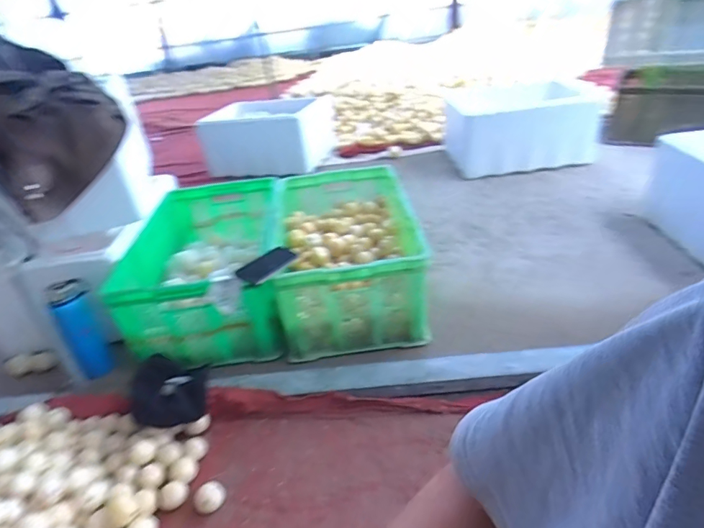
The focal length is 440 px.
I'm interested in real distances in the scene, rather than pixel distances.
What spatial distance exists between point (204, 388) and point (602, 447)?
0.97m

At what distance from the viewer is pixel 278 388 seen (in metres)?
1.03

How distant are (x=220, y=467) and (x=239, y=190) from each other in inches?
35.06

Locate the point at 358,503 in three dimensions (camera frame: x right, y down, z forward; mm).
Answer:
(13, 450, 835)

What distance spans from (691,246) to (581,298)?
0.50 meters

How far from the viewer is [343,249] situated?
124.8 cm

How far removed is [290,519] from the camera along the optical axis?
2.683 feet

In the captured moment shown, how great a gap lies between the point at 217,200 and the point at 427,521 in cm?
136.6

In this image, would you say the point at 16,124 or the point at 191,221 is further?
the point at 191,221

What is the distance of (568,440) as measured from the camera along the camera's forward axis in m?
0.22

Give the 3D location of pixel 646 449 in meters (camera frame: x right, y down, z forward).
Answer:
(0.114, 0.072, 0.172)

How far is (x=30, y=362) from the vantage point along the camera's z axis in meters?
1.20

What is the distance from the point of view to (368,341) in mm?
1144

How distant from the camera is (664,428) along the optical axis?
167 mm

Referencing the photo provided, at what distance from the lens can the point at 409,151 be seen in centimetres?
241.2

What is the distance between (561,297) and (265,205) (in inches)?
38.50

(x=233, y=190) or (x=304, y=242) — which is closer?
(x=304, y=242)

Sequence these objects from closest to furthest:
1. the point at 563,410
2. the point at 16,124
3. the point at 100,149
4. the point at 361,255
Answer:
the point at 563,410 → the point at 16,124 → the point at 100,149 → the point at 361,255

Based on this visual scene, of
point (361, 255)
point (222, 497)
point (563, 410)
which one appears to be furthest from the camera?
point (361, 255)

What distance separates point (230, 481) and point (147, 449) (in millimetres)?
189

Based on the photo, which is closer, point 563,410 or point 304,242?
point 563,410

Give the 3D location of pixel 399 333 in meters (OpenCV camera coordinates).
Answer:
(0.125, 0.183, 1.173)

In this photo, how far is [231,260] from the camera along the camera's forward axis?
143.6cm
